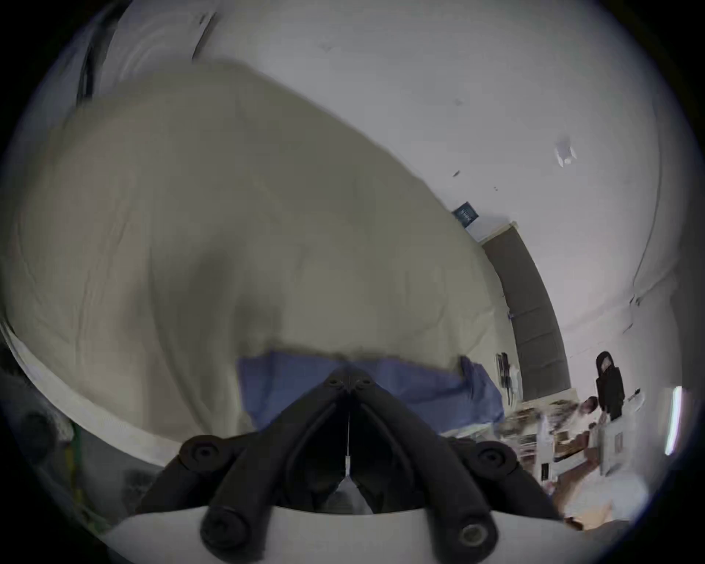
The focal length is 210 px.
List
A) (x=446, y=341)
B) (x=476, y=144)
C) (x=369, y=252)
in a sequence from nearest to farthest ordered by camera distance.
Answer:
(x=369, y=252)
(x=446, y=341)
(x=476, y=144)

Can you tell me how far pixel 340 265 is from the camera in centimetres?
32.5

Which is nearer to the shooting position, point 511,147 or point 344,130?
point 344,130

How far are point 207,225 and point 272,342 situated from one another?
0.538 ft

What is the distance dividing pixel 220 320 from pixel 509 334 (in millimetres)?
1187

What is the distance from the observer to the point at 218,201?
0.232 metres

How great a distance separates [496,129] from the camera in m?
0.743

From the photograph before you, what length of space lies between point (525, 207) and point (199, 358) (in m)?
1.800

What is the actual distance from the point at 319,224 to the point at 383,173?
475 mm

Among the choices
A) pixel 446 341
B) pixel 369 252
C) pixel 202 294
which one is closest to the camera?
pixel 202 294

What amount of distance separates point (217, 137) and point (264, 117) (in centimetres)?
18.9

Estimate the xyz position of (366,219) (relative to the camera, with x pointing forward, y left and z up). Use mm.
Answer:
(436, -29, 138)

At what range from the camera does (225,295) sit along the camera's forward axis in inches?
7.81

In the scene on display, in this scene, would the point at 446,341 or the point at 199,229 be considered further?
the point at 446,341

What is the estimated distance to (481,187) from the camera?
1064 mm

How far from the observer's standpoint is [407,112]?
0.776 metres

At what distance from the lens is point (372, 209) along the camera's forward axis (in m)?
0.474

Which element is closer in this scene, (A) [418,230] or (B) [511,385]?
(A) [418,230]

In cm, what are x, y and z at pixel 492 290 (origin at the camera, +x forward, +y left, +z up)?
(94.2, -73.5, -4.3)

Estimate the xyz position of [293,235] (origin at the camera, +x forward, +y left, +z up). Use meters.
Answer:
(0.291, 0.087, 0.070)

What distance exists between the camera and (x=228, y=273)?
21.0 centimetres

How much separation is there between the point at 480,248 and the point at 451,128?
0.819m

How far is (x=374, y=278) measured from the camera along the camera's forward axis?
0.367m
